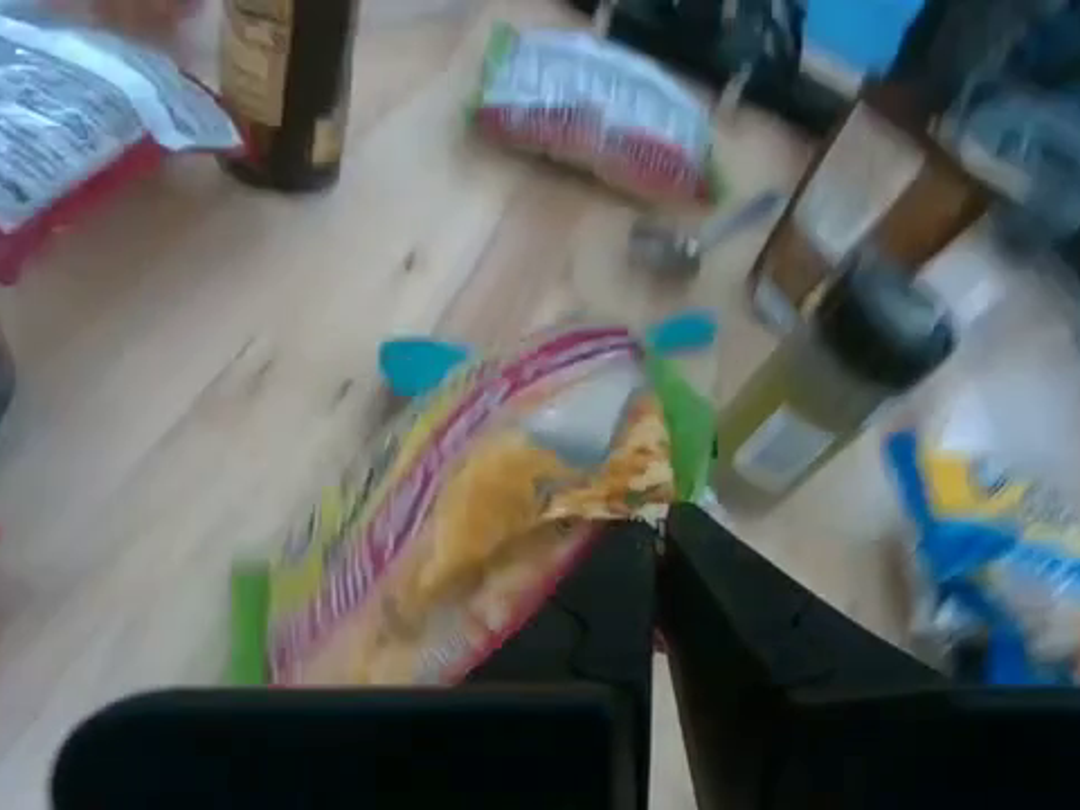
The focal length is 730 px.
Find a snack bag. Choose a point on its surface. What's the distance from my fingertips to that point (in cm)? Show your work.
Where the fingertips would meet: at (664, 540), depth ≈ 11.0 cm
Snack bag: at (583, 104), depth ≈ 37.5 cm
Ahead = object depth − fingertip depth = 37.5 − 11.0 = 26.5 cm
Right of the fingertips ≈ -1.7 cm
Down from the fingertips ≈ -17.8 cm
Distance = √(ahead² + right² + down²) = √(26.5² + (-1.7)² + (-17.8)²) = 32.0 cm
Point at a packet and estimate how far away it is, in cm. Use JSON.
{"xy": [64, 109], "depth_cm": 21.1}
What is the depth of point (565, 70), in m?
0.384
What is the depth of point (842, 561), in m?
0.309
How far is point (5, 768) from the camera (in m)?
0.166
